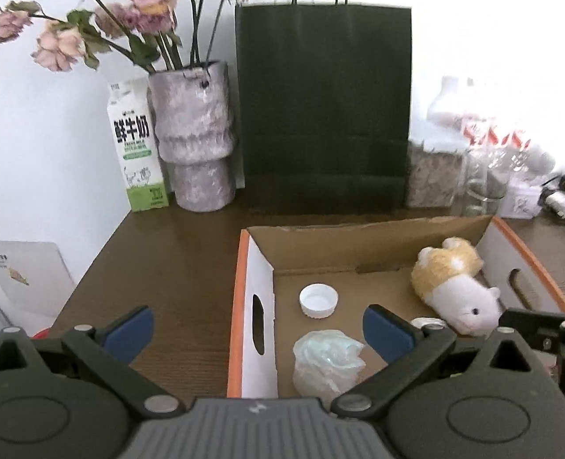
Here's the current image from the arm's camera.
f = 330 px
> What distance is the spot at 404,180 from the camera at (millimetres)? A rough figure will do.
497 mm
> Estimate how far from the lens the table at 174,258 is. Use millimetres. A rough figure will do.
449 mm
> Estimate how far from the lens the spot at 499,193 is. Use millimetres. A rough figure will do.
483 mm
